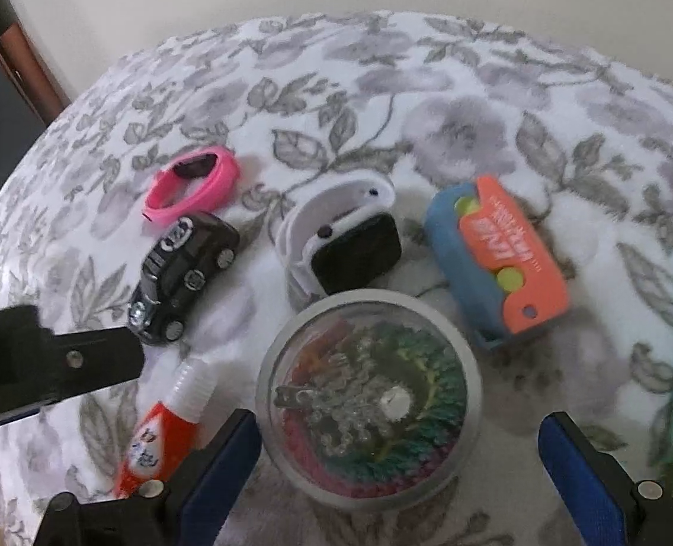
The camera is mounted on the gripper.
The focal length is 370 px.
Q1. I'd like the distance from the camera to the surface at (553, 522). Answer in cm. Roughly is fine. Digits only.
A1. 9

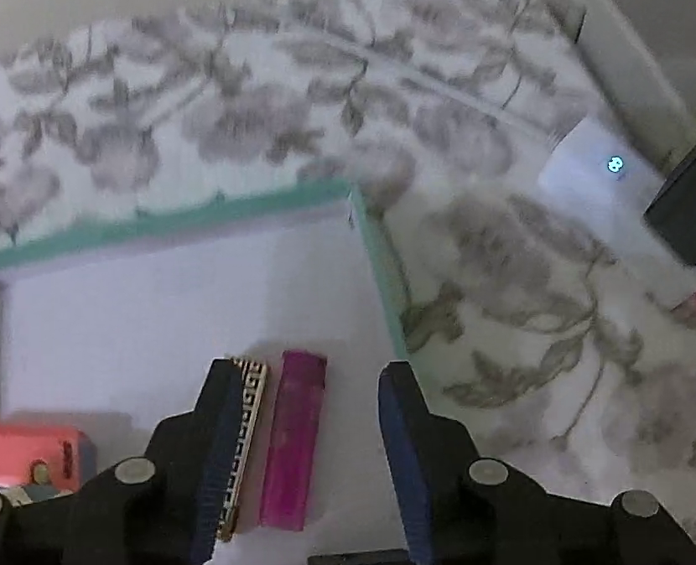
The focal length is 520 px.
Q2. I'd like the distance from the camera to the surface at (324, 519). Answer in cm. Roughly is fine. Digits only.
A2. 21

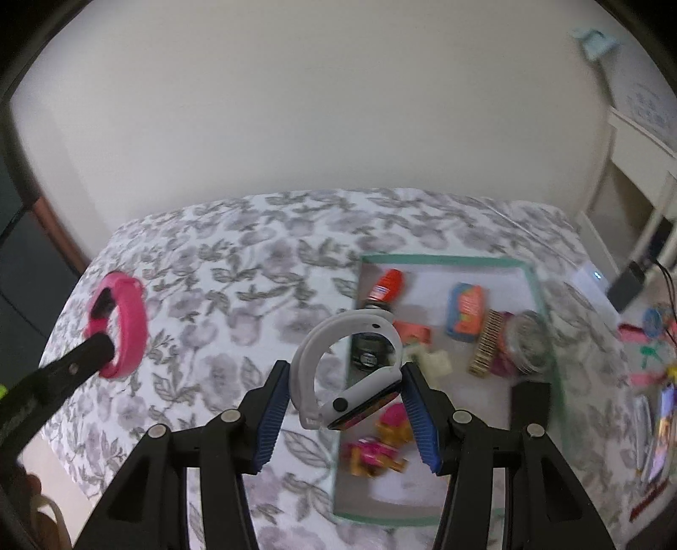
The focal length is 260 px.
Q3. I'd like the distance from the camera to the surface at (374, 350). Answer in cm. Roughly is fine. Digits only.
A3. 24

